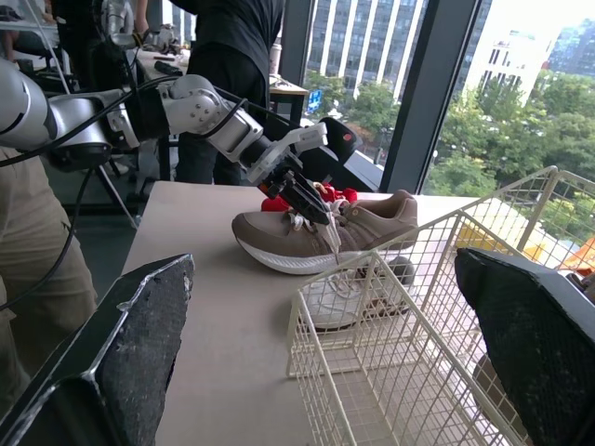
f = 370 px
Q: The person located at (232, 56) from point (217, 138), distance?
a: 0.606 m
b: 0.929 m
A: a
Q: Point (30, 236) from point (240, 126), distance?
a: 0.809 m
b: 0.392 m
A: b
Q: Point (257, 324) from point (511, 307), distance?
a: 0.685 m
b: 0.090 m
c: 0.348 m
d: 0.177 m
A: c
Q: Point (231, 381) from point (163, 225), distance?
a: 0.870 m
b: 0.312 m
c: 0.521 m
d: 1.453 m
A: b
